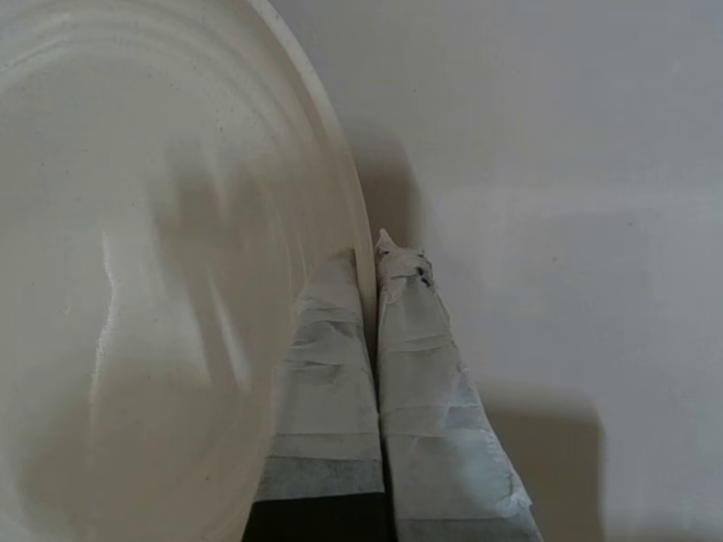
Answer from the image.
**How far from the camera would you say pixel 50,381 is?**
about 19 cm

**which one is more distant pixel 157,282 or pixel 510,371**
pixel 157,282

**Estimate how far from the lens pixel 137,246 is.**
about 18 cm

**How far does pixel 273,149 lie from the point of view of this shot?**
about 16 cm

**From the camera, how far is pixel 197,470?**
about 18 cm

